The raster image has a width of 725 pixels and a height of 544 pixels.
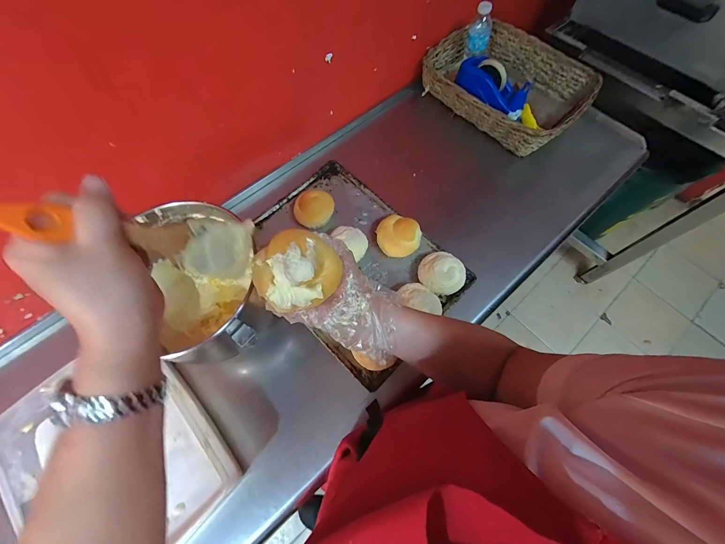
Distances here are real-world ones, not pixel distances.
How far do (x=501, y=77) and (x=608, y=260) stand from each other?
3.261 feet

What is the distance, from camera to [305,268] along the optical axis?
0.324 metres

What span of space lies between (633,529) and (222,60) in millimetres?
753

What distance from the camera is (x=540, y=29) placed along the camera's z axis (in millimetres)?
1022

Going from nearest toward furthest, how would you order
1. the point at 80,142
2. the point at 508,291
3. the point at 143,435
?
the point at 143,435
the point at 80,142
the point at 508,291

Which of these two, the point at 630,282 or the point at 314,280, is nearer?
the point at 314,280

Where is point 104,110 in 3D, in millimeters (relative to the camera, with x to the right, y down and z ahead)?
(-415, -260, 495)

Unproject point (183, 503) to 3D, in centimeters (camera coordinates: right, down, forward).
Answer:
(-28.9, 37.3, 49.5)

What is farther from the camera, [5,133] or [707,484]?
[5,133]

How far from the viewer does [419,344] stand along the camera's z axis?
382mm

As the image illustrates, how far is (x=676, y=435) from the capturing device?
0.535 ft

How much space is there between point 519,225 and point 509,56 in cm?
52.1

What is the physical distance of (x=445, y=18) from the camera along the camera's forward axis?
31.83 inches

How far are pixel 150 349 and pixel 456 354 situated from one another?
0.311 m

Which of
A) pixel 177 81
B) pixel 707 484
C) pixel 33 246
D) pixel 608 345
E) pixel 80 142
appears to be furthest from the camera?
pixel 608 345

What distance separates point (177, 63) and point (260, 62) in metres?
0.141

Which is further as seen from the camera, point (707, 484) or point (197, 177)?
point (197, 177)

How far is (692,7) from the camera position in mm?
897

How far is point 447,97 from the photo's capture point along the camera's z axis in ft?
2.745

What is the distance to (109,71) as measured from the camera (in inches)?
19.15

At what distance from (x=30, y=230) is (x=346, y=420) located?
550 mm

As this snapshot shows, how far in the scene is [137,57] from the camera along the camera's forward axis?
19.76 inches

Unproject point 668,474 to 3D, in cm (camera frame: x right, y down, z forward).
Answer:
(15.4, 10.1, 15.4)
